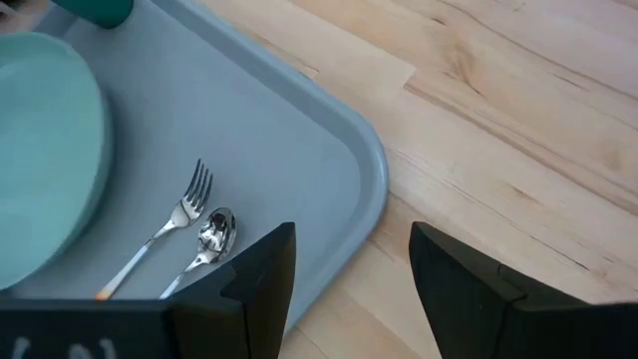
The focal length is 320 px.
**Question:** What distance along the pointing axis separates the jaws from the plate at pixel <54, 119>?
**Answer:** 0.271 m

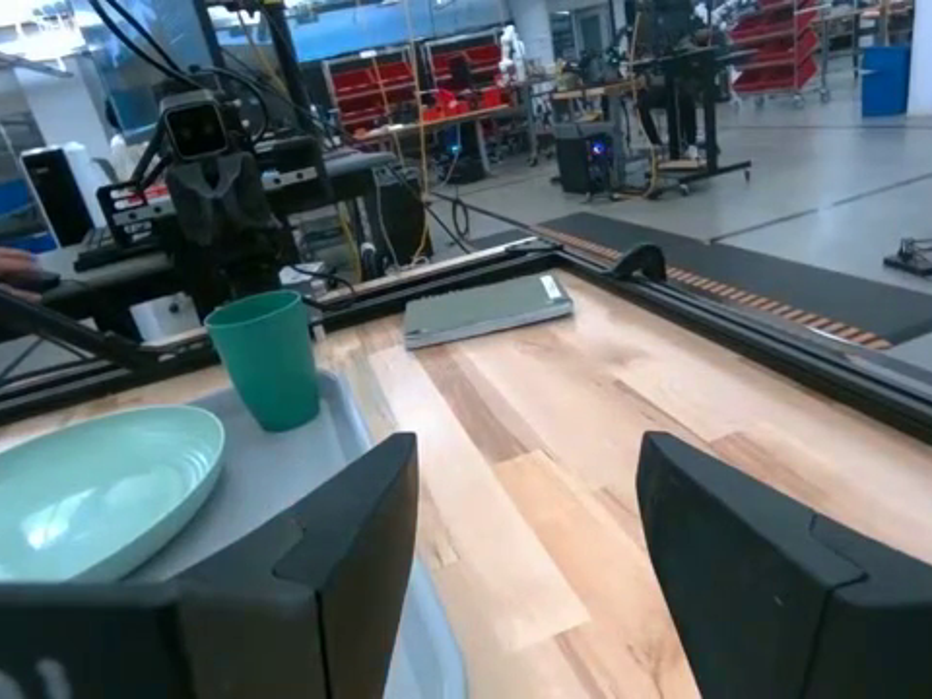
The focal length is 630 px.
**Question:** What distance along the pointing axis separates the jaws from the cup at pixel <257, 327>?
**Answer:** 0.369 m

